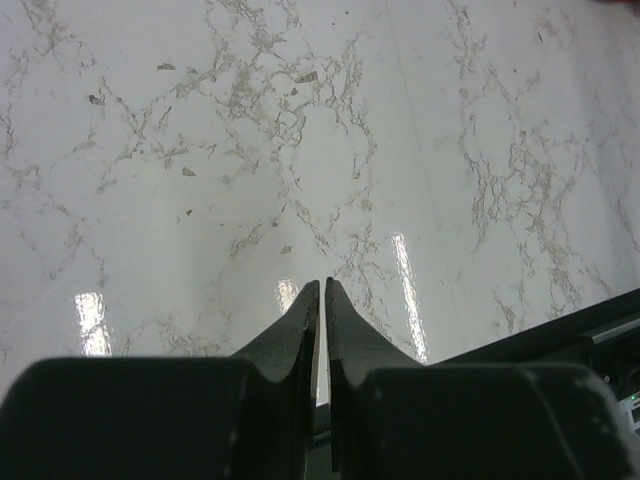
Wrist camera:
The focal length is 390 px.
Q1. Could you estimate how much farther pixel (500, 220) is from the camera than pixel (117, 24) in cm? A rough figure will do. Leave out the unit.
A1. 13

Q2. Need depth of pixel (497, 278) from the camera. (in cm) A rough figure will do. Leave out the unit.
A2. 44

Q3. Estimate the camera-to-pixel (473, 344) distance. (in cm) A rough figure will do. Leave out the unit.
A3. 41

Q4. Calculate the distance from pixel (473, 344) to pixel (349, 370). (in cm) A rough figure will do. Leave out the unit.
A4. 38

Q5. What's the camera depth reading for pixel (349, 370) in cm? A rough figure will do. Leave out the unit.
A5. 7

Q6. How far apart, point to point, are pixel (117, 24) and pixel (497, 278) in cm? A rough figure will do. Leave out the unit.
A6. 44

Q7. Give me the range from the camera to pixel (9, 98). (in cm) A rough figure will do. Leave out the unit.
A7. 28

